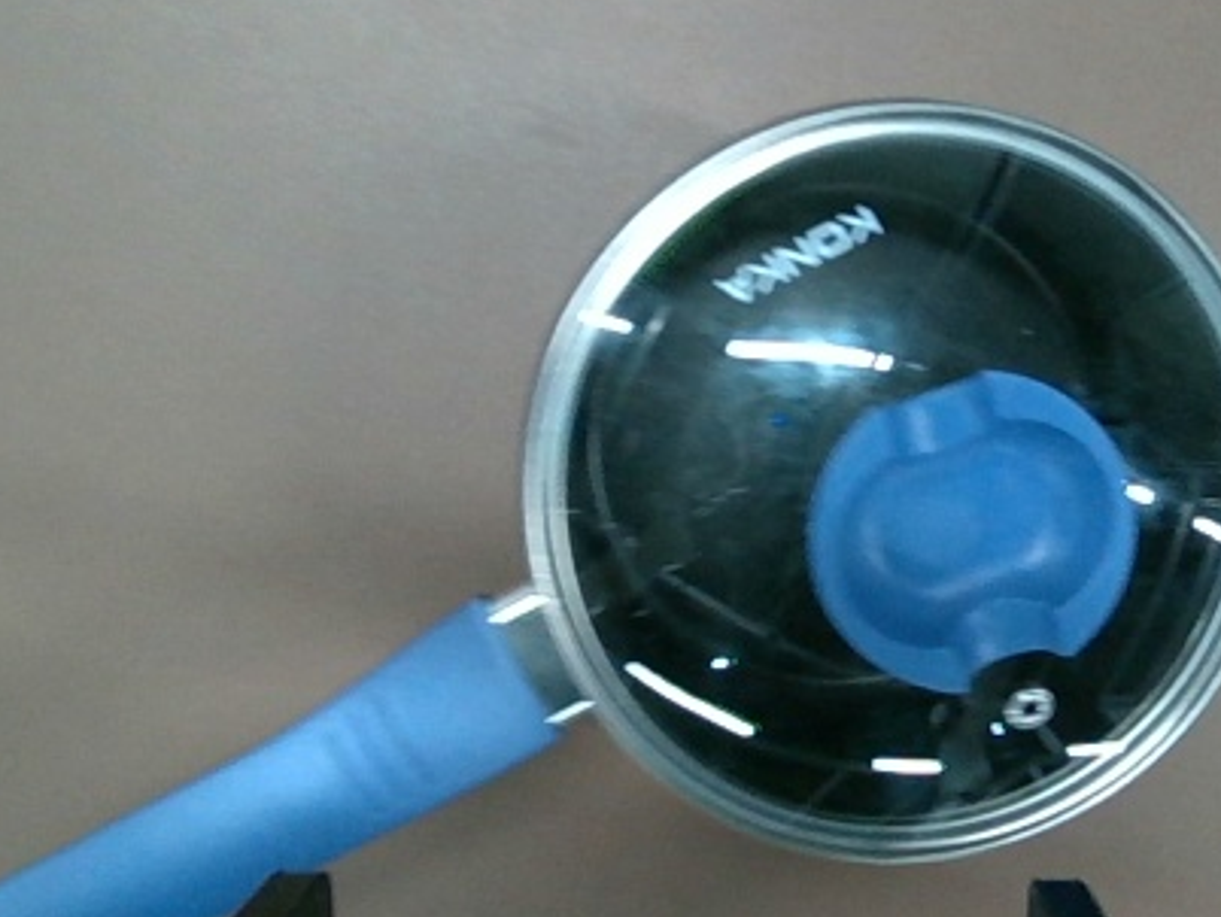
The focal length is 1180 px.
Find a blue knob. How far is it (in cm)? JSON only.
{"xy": [970, 542], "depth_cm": 21.4}
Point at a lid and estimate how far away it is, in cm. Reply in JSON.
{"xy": [909, 429], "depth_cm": 21.0}
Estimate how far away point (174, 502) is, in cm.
33.1
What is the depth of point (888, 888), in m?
0.364
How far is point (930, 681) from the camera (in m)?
0.214
